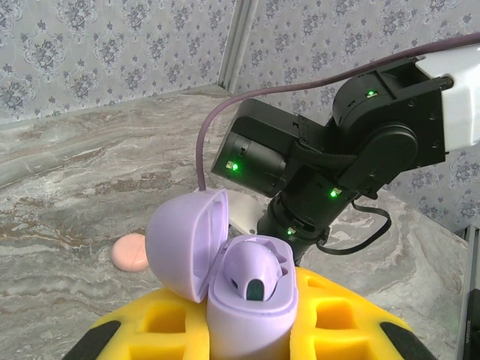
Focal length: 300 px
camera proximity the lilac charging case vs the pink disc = lilac charging case
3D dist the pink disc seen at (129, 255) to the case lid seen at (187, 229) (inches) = 12
